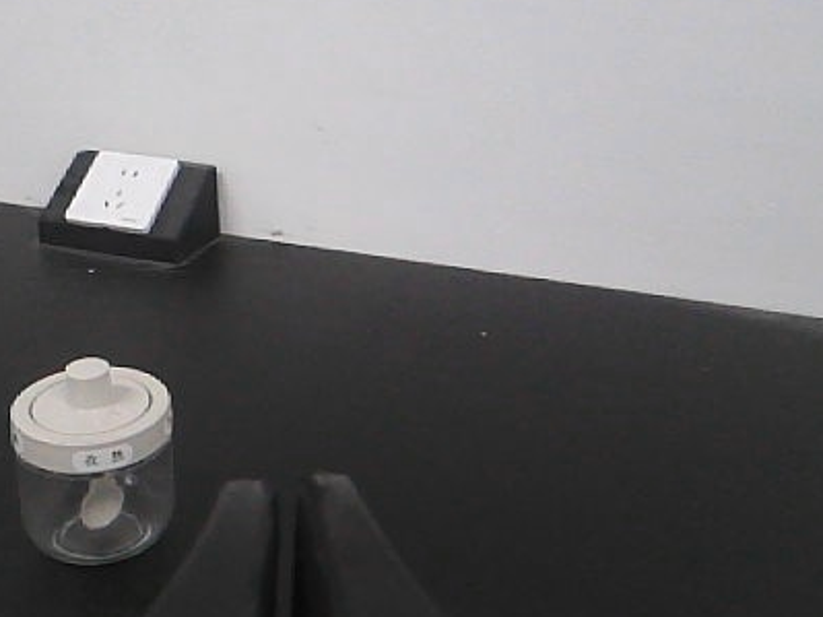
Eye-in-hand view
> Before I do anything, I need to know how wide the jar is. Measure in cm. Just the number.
7.6
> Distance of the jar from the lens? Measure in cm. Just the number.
49.7
